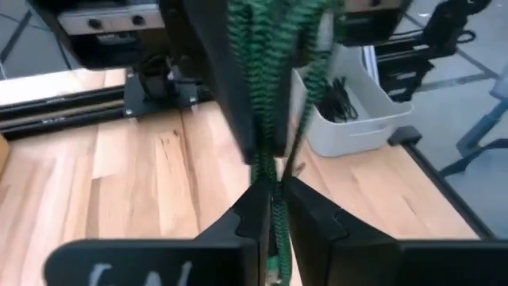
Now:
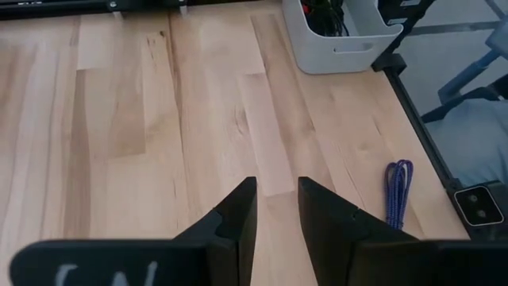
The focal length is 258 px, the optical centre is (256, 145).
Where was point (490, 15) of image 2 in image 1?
[472, 69]
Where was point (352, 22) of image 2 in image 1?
[357, 101]
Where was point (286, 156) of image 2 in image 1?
hidden
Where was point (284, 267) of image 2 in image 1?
out of view
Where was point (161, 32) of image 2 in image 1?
[174, 132]
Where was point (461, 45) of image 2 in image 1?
[455, 98]
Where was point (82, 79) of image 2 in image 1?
[97, 189]
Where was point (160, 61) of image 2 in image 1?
[175, 161]
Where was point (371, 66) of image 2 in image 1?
[387, 141]
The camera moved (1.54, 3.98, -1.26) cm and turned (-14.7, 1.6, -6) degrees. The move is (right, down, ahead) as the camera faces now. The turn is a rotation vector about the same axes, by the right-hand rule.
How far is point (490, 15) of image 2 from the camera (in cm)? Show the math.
Same point in image 1: (472, 69)
Lens distortion: small
With the camera's turn undone = (472, 69) rotated by (14.7, -1.6, 6) degrees = (492, 19)
Disparity in y = 19 - 15 = 4 px, too small to triangulate
Depth: about 189.0 cm
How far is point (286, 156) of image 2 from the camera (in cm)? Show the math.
Same point in image 1: hidden, so can't triangulate
Depth: about 34.5 cm
